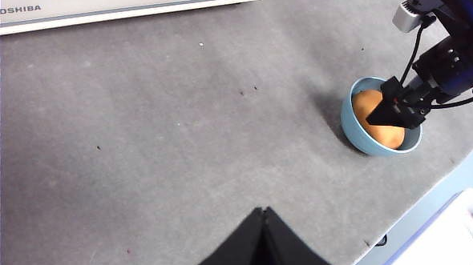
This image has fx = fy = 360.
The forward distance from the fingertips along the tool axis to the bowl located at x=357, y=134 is 0.346 m.
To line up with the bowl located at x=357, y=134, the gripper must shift right.
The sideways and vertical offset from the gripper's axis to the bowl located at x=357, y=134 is 0.123 m right and 0.081 m down.
